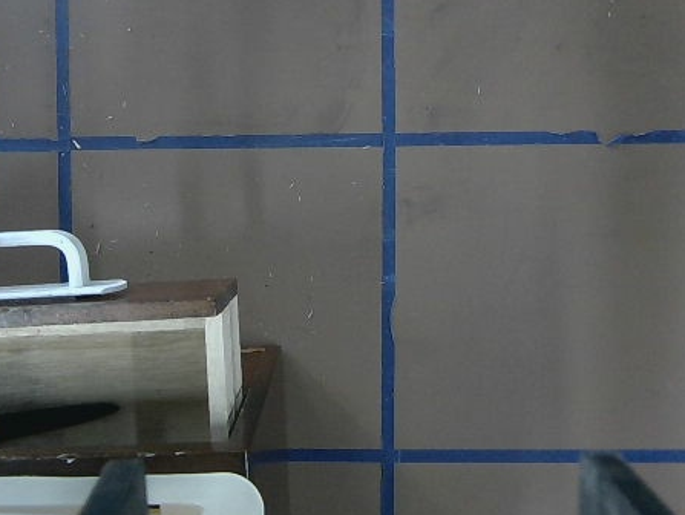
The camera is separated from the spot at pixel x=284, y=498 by 55.5 cm.
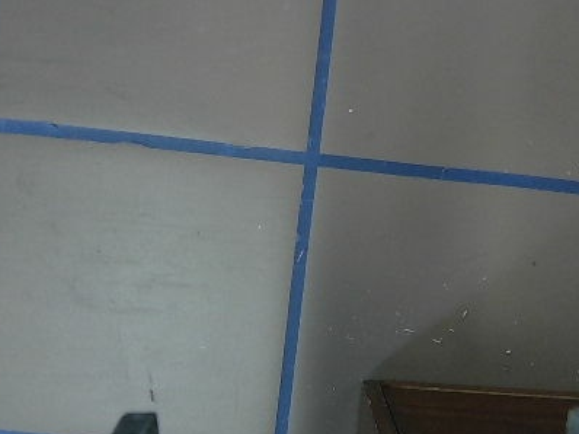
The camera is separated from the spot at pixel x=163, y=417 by 52.0 cm.
